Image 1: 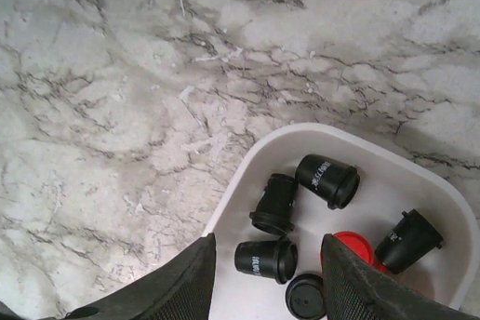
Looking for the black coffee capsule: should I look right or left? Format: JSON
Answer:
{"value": "right"}
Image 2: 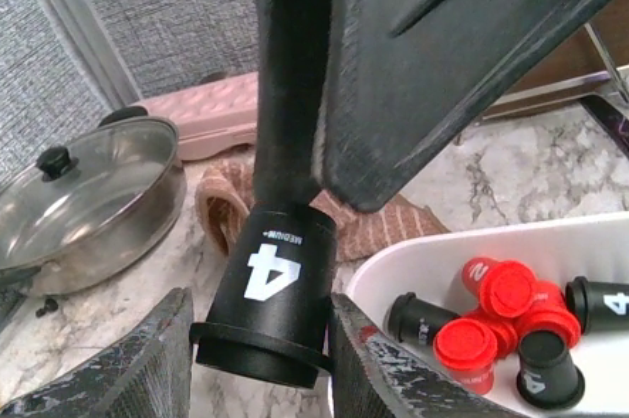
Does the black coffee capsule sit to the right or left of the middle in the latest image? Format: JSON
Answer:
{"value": "right"}
